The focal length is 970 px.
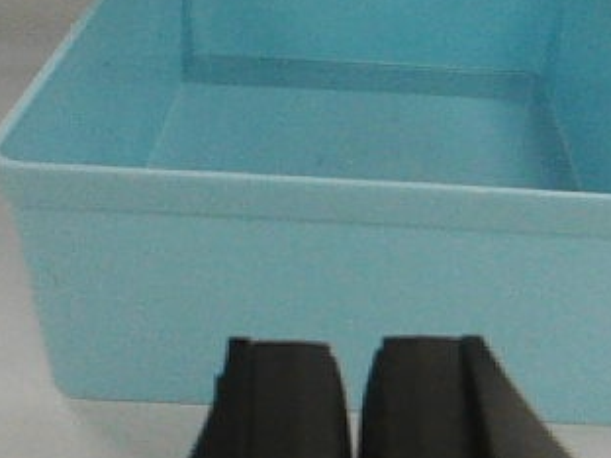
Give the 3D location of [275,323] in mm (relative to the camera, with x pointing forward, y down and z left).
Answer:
(337, 32, 10)

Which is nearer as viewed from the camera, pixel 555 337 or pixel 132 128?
pixel 555 337

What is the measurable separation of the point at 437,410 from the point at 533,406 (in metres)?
0.26

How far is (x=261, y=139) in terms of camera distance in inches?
20.53

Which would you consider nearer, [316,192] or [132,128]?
[316,192]

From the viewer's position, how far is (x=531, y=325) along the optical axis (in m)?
0.33

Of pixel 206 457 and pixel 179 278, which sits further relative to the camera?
pixel 179 278

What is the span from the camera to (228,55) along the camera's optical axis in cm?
60.3

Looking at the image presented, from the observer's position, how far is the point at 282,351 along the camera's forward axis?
10.8 cm

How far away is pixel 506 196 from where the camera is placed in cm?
29.9

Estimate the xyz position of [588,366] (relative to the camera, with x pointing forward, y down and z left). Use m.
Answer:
(0.345, 0.049, -0.101)

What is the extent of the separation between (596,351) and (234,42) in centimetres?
33.9

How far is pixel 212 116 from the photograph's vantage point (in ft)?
1.78

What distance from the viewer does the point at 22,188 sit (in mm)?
308

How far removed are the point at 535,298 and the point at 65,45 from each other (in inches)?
7.62

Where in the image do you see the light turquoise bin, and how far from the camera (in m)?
(371, 271), 0.322 m

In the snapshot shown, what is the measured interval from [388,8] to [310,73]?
63mm

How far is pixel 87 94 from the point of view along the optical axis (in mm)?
387
